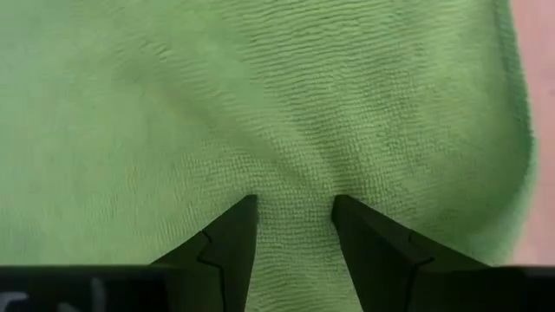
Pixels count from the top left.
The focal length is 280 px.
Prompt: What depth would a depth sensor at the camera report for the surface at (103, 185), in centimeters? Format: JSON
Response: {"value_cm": 10.4}

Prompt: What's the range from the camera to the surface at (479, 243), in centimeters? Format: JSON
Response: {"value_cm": 10.3}

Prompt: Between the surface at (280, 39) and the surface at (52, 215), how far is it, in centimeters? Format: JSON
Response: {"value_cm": 10.7}

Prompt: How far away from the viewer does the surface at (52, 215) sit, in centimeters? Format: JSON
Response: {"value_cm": 10.5}

